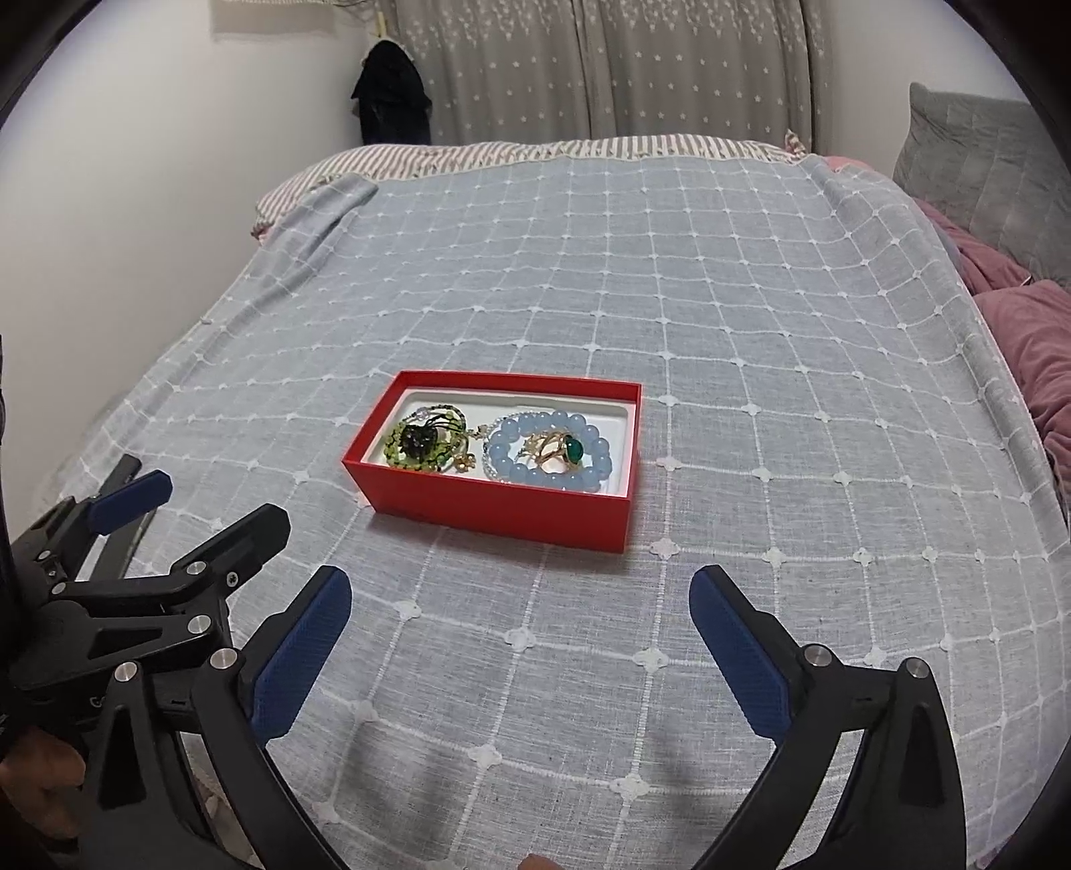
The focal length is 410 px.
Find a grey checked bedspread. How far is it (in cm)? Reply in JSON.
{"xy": [838, 442], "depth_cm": 26.5}
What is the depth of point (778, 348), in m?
0.364
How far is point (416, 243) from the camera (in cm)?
74.3
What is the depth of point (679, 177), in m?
0.625
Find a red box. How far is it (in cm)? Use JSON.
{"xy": [593, 520], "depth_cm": 22.0}
